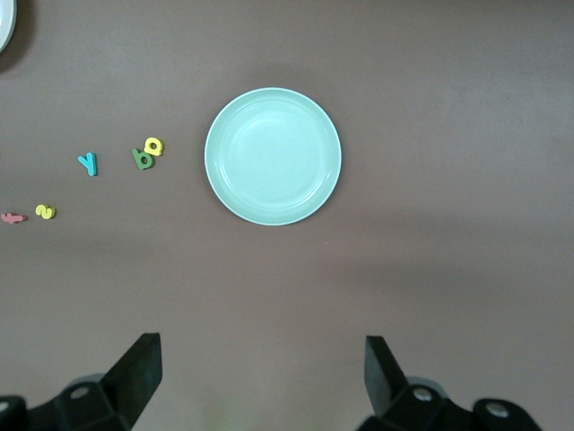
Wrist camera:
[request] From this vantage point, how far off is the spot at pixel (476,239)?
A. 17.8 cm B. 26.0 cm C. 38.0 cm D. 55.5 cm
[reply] D
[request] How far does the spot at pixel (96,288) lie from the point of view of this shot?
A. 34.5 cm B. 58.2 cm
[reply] B
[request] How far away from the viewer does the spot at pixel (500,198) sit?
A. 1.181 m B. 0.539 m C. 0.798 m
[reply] B
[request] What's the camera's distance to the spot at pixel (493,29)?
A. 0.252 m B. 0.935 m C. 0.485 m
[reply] C
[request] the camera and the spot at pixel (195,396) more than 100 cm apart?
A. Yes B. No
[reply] B
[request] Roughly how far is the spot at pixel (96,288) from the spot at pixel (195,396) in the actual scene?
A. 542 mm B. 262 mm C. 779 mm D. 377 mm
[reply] B
